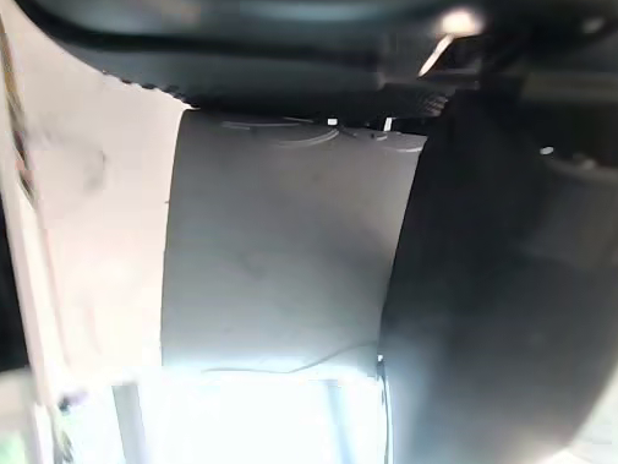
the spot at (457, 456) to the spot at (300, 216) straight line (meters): 0.05
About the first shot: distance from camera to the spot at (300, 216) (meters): 0.07
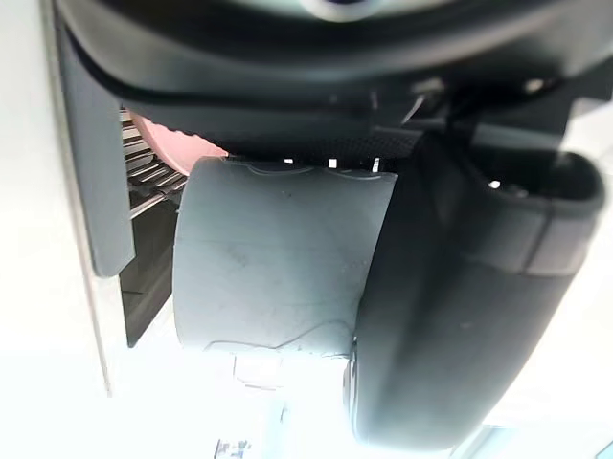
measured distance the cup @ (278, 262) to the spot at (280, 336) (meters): 0.02
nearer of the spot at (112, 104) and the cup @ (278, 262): cup @ (278, 262)
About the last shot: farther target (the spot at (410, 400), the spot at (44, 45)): spot at (44, 45)
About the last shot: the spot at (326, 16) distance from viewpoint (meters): 0.04
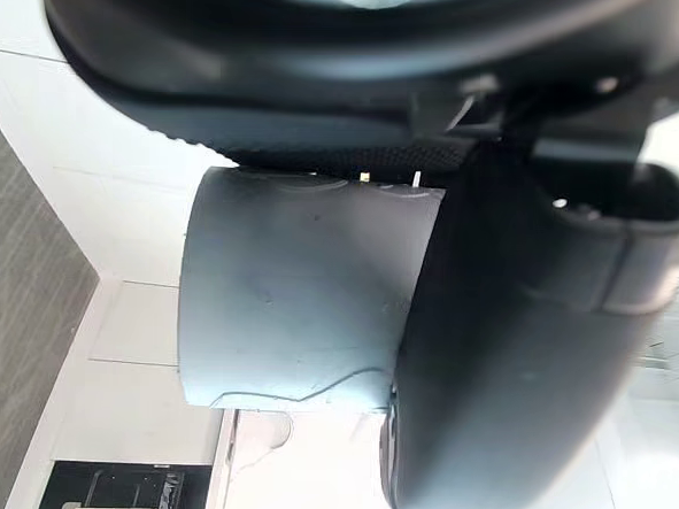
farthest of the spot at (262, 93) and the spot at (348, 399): spot at (348, 399)
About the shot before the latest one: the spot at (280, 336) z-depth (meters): 0.09
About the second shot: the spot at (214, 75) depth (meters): 0.05
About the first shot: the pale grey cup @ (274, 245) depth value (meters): 0.07
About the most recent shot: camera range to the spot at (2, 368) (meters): 1.32
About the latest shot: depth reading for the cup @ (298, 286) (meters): 0.08
